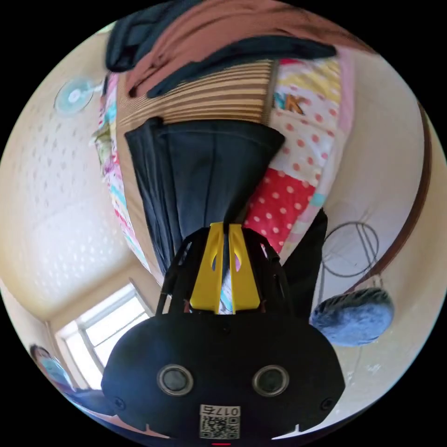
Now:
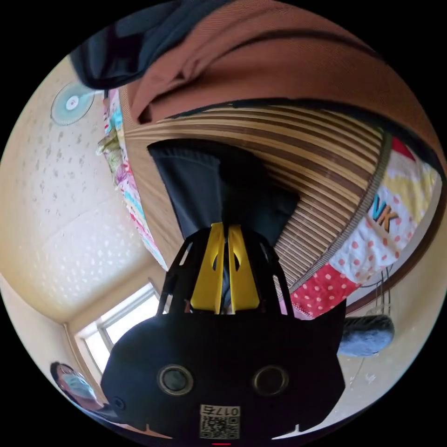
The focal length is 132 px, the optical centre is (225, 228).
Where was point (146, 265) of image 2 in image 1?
[128, 265]
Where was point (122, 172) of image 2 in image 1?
[110, 163]
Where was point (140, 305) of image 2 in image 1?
[121, 306]
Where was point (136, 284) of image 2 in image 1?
[117, 284]
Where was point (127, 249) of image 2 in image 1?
[109, 247]
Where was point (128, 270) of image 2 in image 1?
[110, 269]
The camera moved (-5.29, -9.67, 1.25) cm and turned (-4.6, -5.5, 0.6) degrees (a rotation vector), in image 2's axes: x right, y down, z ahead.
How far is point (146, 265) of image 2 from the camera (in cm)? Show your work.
Same point in image 1: (128, 265)
Lens distortion: too large to triangulate
Depth by eye ~ 131.9 cm
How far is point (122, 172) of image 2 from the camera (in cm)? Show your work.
Same point in image 1: (110, 163)
Lens distortion: too large to triangulate
Depth by eye ~ 48.7 cm
